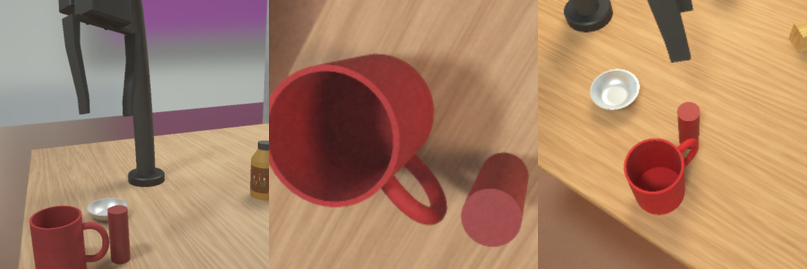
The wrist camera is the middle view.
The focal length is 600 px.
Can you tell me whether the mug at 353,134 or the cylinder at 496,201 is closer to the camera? Should be the cylinder.
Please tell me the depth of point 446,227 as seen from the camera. I'd say 39.1 cm.
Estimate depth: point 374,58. It's 34.9 cm away.
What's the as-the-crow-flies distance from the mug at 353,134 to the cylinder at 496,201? It's about 12.7 cm.
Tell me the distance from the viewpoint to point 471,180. Around 38.1 cm.
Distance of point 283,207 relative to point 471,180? Around 13.2 cm.
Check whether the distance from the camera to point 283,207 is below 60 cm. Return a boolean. True
